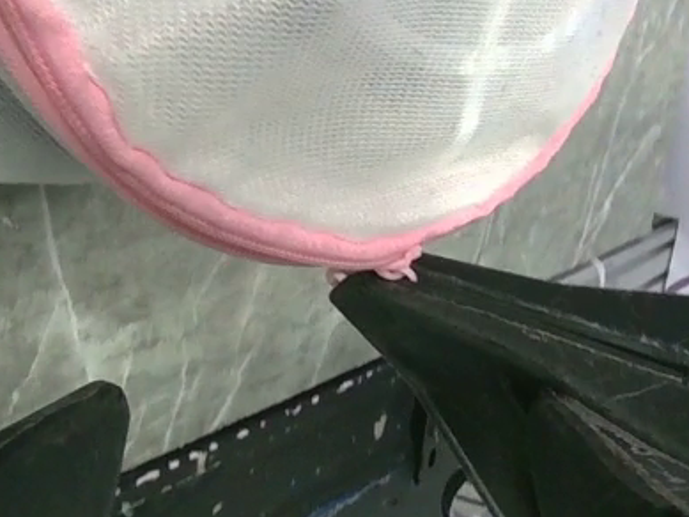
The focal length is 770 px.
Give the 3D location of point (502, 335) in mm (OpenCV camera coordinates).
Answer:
(30, 15, 143)

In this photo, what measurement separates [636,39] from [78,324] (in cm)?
40.0

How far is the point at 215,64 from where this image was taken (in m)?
0.10

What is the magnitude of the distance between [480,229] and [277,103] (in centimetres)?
28.4

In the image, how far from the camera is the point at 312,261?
0.14 meters

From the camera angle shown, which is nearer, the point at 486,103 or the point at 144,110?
the point at 144,110

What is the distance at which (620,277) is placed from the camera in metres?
0.58

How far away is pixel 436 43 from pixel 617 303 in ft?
0.20

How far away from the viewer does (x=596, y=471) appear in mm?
103

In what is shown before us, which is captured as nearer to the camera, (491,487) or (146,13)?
(146,13)

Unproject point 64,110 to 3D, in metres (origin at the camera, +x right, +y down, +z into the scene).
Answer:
(-0.035, -0.018, 0.097)

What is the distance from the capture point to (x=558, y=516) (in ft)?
0.40

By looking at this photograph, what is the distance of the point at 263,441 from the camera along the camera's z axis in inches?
11.59

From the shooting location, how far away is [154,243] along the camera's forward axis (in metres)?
0.23

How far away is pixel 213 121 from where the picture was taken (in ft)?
0.36

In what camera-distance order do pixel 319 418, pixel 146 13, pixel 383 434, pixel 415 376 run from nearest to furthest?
1. pixel 146 13
2. pixel 415 376
3. pixel 319 418
4. pixel 383 434

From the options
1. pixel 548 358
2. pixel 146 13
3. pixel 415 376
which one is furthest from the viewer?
pixel 415 376

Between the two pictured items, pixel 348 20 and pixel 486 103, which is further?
pixel 486 103

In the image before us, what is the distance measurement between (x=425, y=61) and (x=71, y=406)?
8.0 centimetres

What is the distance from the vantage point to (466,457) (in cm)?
16.8

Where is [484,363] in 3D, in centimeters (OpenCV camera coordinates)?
(2.7, 2.1, 14.7)

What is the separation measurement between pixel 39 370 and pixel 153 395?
4.4cm

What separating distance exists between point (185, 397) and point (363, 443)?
11.8 cm
